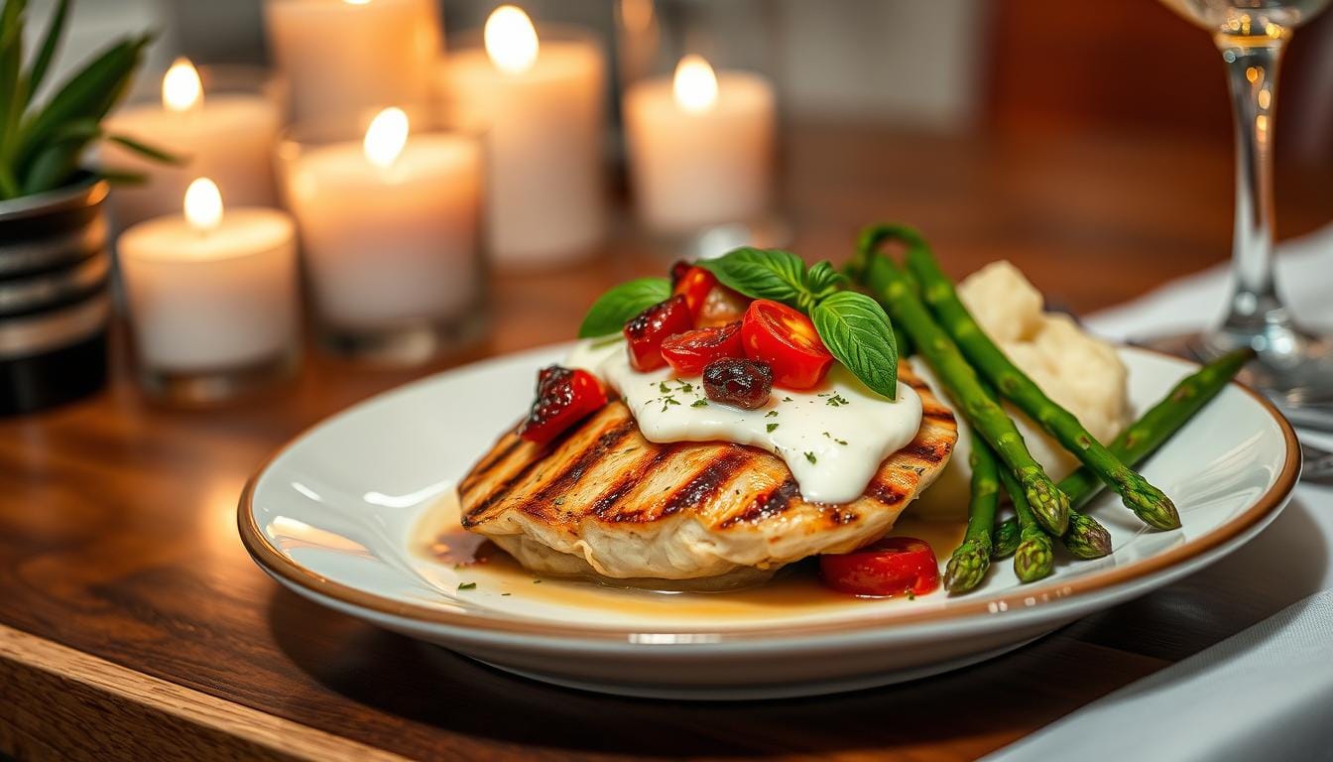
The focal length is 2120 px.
Comparing the glass votive holder @ (390, 234) and the green asparagus spear @ (954, 372), the more distant object is the glass votive holder.
The distance from the camera to the halved cherry tomato @ (883, 569) is 52.1 centimetres.
The image puts the grilled chicken breast @ (680, 501) at a depth of 51.7 centimetres.
The estimated depth of the surface at (604, 547) from the camera is 52.9 centimetres.
From the look of it, the surface at (1210, 233) is 90.6 centimetres from the camera.
The distance between the lens and the surface at (78, 588) is 60.3 centimetres.
